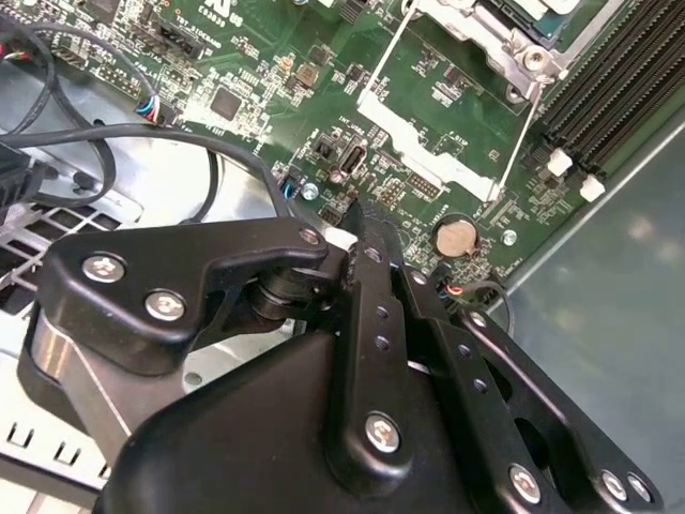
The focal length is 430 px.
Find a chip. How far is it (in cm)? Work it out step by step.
Position in the image: (227, 104)
Edges: (214, 97), (237, 111)
Apparent size = √((237 - 214)² + (111 - 97)²) = 27 px
Actual size ≈ 1.1 cm
Distance from the camera = focal length × actual size / apparent size = 430 × 1.1 / 27 = 17.5 cm
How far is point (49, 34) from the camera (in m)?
0.17
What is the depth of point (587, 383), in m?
0.25
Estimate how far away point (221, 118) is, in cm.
18.7
